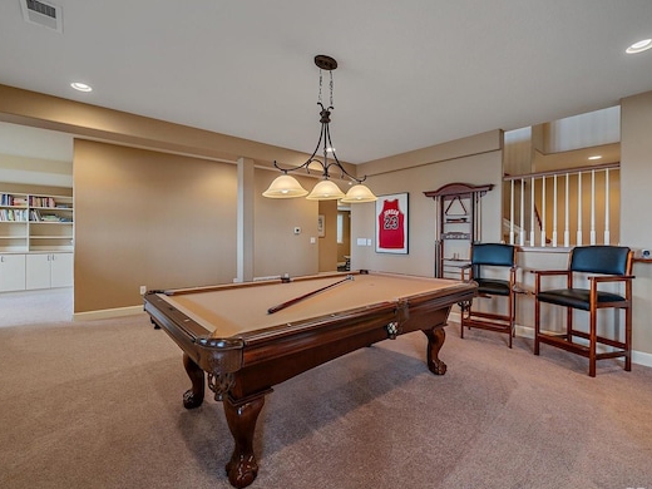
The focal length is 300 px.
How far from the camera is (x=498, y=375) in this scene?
2.65 metres

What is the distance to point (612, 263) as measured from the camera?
2.95 meters

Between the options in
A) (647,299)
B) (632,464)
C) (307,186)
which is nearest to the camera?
(632,464)

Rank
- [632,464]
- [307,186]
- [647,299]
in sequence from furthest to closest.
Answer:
[307,186] → [647,299] → [632,464]

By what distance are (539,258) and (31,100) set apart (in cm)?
555

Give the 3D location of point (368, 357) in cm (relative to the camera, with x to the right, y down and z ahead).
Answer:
(39, 109, 296)

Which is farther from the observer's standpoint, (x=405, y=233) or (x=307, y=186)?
(x=307, y=186)

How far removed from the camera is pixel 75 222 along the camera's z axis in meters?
3.77

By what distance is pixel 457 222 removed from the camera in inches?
169

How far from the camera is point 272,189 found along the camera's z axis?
2.47m

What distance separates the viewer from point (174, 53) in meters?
2.12

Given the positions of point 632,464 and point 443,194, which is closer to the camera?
point 632,464

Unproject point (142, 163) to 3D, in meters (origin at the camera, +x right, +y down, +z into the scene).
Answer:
(-2.76, -1.21, 4.23)

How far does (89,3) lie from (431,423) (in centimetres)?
328

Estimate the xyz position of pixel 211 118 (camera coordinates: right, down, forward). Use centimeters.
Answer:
(-133, -145, 330)

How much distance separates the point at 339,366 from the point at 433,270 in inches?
94.1

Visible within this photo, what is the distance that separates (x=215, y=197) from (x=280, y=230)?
1336mm

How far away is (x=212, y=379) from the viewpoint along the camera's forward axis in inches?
48.5

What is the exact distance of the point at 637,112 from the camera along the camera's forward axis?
9.85 feet

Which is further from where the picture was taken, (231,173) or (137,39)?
(231,173)

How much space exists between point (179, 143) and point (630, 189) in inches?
186

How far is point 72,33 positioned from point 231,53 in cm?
104

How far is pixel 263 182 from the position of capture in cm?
535
